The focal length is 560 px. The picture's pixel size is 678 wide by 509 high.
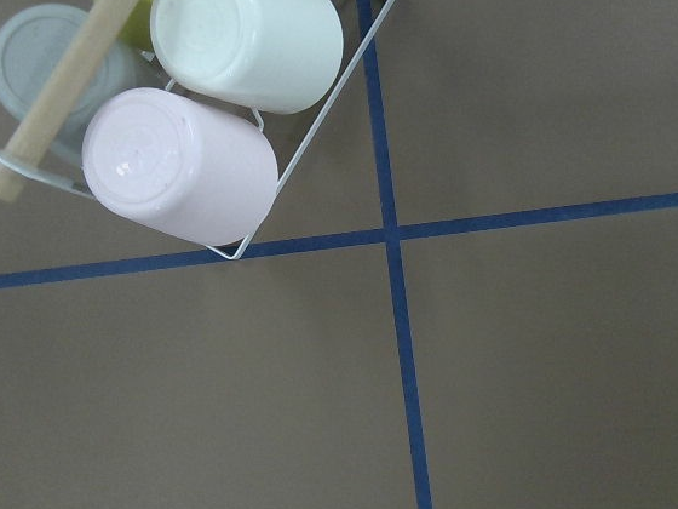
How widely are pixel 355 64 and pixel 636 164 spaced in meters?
0.21

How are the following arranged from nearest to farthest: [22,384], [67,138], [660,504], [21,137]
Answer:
[21,137] < [67,138] < [660,504] < [22,384]

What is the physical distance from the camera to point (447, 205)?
1.296 feet

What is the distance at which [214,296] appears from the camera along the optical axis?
0.40 meters

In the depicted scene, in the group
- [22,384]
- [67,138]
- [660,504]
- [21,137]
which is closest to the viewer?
[21,137]

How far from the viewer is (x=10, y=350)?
1.341ft

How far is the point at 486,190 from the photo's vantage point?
394mm

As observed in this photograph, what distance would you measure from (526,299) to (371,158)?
0.15 meters

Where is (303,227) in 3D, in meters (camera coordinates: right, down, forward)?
(-0.025, -0.019, 0.400)

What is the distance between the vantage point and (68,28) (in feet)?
0.83

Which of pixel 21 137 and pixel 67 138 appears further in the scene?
pixel 67 138

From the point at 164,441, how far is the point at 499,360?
241 mm

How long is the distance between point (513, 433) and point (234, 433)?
19.3 cm

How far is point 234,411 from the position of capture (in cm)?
39.8

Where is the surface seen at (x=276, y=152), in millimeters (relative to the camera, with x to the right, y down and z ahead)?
(-45, -73, 402)

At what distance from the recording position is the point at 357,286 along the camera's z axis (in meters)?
0.40

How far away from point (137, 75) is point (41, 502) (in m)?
0.31

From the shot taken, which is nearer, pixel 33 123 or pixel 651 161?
pixel 33 123

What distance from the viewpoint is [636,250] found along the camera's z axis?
15.24 inches

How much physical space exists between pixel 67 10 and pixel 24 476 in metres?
0.33

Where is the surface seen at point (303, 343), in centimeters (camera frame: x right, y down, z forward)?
(-2.5, 6.3, 39.7)

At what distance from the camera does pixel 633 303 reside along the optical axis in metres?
0.39
